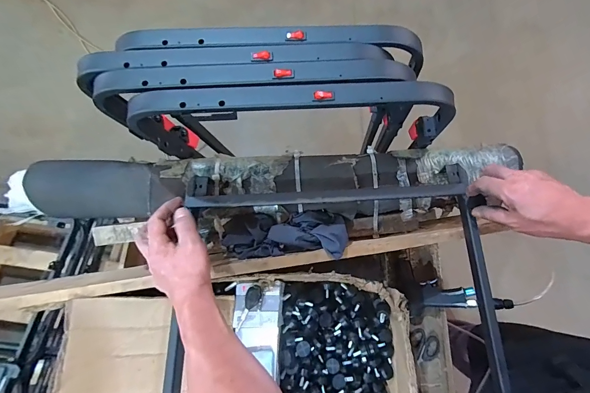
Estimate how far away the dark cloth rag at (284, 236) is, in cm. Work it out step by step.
Edge pixels: (222, 234), (348, 235)
Real size ≈ 22.5 cm
Size in pixels = √((348 − 222)² + (235 − 234)²) = 126 px
Focal length ≈ 320 px
Depth = focal length × real size / size in pixels = 320 × 22.5 / 126 = 57.1 cm
